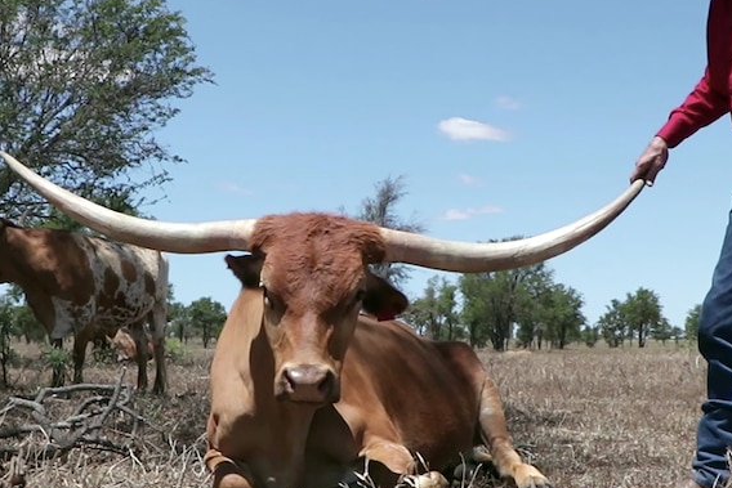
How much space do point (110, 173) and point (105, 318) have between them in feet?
26.2

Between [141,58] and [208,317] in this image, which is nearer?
[141,58]

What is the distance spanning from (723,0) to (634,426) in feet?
13.5

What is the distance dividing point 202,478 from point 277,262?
1.11 m

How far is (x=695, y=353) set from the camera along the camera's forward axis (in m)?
18.9

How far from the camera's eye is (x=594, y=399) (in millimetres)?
9672

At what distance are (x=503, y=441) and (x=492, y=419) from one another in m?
0.17

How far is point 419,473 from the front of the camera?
4.89 meters

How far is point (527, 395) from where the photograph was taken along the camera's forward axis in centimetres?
995

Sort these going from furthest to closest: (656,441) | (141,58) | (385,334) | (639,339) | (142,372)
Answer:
1. (639,339)
2. (141,58)
3. (142,372)
4. (656,441)
5. (385,334)

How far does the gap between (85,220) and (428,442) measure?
187 centimetres

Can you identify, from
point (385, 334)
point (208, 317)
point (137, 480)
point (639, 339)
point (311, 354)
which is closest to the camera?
point (311, 354)

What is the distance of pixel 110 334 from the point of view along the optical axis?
12.7 meters

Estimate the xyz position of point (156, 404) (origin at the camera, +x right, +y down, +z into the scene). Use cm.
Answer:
(-152, 117, 818)

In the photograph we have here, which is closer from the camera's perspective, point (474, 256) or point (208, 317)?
point (474, 256)

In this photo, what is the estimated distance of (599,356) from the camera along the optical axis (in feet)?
66.5

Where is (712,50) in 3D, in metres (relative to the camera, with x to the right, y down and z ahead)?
(1.34, -0.75, 4.18)

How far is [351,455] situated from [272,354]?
0.53 m

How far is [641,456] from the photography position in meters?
6.06

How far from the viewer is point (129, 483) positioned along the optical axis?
4566mm

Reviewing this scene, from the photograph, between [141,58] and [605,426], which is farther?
[141,58]

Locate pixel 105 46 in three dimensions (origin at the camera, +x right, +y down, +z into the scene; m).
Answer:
(-4.63, -3.51, 19.71)

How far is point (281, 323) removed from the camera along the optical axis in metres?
4.10
